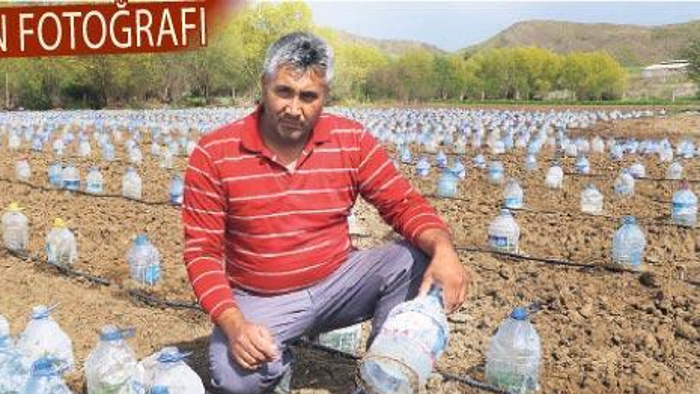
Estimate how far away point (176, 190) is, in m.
9.164
